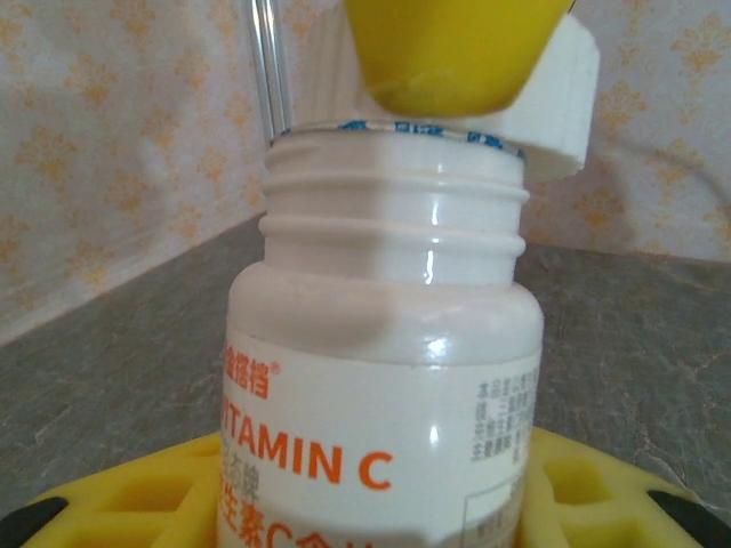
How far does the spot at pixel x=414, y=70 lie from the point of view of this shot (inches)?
1.7
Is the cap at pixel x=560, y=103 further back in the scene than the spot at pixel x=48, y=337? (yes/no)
no
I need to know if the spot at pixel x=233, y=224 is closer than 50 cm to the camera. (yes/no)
no
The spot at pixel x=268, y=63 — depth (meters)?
0.676
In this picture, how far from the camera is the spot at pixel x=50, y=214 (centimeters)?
46.0
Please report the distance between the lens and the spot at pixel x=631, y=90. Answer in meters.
0.507
